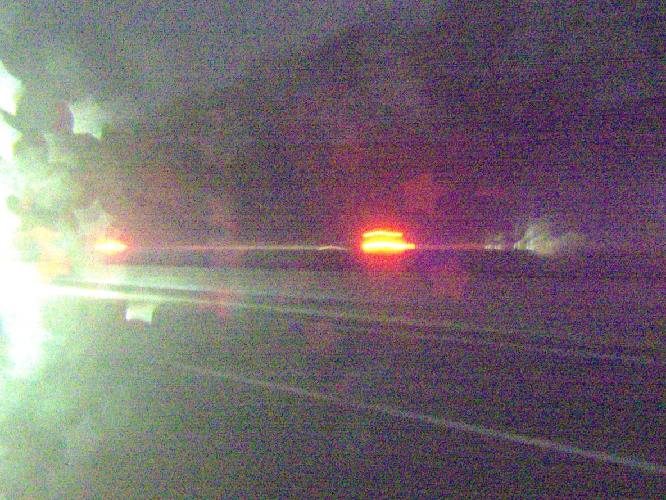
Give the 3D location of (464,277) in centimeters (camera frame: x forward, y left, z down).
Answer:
(1049, -230, 47)

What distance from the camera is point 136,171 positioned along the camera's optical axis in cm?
7270

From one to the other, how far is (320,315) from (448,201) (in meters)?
31.9

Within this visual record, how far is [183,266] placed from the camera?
49.2 feet

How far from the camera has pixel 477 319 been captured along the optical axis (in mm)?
10154

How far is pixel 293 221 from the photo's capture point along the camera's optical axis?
48.7 meters

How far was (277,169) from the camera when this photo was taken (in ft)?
218

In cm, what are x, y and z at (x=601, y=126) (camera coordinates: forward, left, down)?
(4867, -2138, -971)

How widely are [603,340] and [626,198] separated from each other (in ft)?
94.9

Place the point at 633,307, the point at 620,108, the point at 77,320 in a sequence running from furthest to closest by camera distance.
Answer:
1. the point at 620,108
2. the point at 77,320
3. the point at 633,307

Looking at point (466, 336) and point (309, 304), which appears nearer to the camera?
point (466, 336)

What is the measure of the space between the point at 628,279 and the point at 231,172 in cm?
5412

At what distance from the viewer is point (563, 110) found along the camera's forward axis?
50036 millimetres

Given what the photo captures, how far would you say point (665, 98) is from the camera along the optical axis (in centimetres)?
4615

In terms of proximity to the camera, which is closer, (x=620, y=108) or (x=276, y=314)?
(x=276, y=314)

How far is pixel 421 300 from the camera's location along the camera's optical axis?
10.8m

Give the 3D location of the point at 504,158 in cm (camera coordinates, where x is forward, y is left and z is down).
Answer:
(5062, -1443, -767)

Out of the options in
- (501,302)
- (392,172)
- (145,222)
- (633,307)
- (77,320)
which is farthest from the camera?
(145,222)

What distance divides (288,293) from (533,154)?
4142 cm

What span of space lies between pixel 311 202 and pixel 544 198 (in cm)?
1866

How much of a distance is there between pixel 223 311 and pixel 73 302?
15.6ft

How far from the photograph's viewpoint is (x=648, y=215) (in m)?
32.5
